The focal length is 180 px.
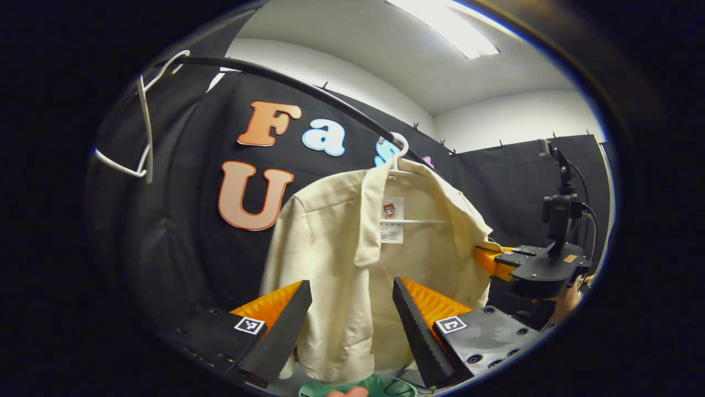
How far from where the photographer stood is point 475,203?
1045 millimetres

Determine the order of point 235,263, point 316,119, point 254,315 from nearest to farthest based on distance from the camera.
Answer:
point 254,315, point 235,263, point 316,119

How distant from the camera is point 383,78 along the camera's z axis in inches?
65.74

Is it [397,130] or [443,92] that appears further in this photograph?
[443,92]

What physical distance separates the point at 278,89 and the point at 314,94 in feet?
2.68

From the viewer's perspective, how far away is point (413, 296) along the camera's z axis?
4.19 inches

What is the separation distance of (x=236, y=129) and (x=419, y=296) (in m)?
0.93

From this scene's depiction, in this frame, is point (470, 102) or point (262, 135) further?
point (470, 102)

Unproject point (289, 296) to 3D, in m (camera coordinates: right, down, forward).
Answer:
(-0.047, 0.083, 0.109)

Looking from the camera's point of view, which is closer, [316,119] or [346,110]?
[346,110]

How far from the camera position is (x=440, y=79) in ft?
5.22

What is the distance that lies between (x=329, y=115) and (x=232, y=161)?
0.57 metres

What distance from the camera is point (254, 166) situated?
67.4 centimetres

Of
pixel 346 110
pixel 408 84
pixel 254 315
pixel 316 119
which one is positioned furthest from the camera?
pixel 408 84

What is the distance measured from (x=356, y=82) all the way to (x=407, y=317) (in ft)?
6.18

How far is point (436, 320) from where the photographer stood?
7.1cm

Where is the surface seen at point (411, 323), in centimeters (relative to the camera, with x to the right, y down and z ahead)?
(3.7, 8.6, 7.8)

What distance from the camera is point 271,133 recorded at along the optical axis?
72.3cm

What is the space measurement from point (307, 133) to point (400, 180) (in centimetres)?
66.5

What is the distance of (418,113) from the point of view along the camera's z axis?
194.2 centimetres

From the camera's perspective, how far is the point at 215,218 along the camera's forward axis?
56.7 cm

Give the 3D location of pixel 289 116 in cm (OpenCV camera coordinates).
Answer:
(-31.8, -48.4, 76.7)

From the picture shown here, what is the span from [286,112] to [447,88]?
233.2 centimetres
